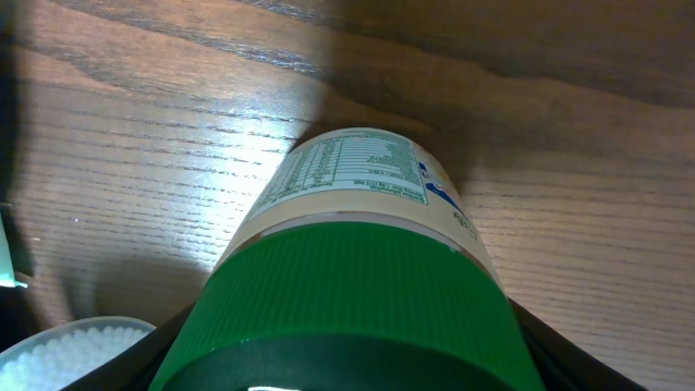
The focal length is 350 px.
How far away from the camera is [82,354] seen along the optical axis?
15.6cm

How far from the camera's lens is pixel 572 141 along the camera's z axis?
0.370ft

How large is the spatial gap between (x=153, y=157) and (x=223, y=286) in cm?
8.6

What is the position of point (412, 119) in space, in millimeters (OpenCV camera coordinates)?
(21, -25, 114)

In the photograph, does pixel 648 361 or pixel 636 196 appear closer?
pixel 636 196

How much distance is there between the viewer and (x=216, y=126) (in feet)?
0.394

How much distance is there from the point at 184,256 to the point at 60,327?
0.228ft

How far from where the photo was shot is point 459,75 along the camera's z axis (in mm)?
107

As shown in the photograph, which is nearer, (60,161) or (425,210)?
(425,210)

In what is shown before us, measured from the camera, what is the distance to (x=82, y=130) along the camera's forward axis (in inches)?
4.89

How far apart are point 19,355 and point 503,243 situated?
20.1cm

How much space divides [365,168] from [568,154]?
2.88 inches

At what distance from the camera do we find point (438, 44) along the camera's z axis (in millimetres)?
103

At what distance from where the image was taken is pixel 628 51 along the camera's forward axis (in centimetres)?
10.0

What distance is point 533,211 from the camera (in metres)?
0.125

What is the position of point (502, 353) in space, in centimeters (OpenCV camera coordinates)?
(2.5, 2.5, 5.6)

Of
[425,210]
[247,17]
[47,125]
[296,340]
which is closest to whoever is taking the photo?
[296,340]

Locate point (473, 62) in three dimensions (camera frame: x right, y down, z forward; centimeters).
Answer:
(3.7, -3.9, 10.5)

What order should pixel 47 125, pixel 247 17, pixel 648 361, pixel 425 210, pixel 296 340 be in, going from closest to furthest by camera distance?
1. pixel 296 340
2. pixel 425 210
3. pixel 247 17
4. pixel 47 125
5. pixel 648 361

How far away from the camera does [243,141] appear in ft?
0.399

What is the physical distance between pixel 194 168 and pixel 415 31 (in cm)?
8.8

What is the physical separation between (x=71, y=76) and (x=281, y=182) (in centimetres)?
8.7

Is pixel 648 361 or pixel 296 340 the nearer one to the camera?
pixel 296 340
